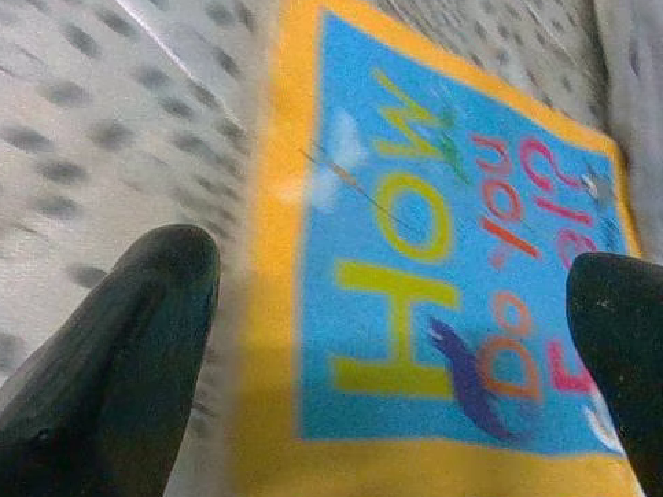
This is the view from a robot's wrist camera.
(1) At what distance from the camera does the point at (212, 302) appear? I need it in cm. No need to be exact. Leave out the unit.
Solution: 10
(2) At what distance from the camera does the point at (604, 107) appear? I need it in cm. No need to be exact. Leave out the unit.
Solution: 25
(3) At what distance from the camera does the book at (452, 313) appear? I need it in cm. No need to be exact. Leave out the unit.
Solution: 16
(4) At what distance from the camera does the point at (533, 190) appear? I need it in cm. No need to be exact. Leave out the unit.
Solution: 20
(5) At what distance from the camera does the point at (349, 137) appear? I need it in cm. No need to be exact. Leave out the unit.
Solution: 16
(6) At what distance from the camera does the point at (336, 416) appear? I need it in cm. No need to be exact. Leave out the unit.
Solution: 13
